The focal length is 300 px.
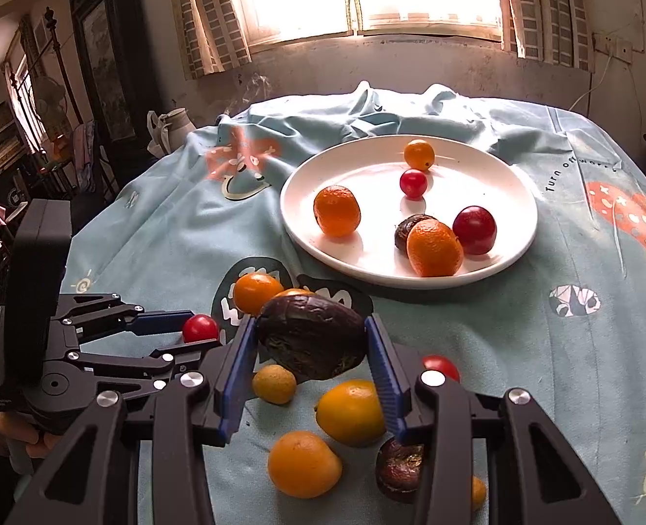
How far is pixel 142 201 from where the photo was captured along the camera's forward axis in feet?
1.235

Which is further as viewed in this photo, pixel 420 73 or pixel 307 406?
pixel 420 73

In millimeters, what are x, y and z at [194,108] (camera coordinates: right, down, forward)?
(-667, -800, 1315)

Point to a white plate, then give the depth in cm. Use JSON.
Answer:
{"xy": [503, 201], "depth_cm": 27.0}

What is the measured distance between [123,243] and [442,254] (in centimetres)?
37.6

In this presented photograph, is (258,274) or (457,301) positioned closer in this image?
(457,301)

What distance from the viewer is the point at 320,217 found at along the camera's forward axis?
255 millimetres

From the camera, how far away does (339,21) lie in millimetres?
825

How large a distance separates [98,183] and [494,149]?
6.750 feet

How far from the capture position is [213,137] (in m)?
0.528

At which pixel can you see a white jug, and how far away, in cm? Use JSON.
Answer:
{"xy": [171, 126], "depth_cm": 91.8}

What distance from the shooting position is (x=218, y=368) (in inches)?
3.35

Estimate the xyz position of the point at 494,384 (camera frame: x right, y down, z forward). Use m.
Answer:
(0.103, 0.074, 0.148)

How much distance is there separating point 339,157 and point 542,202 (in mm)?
249

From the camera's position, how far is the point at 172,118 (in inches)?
35.62

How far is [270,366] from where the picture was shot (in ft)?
0.586

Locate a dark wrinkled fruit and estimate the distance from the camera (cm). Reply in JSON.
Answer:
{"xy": [311, 336], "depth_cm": 10.4}

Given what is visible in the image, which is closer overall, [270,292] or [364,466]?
[364,466]

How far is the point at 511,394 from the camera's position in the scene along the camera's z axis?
66 millimetres

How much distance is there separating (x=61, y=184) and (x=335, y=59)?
301.3 centimetres
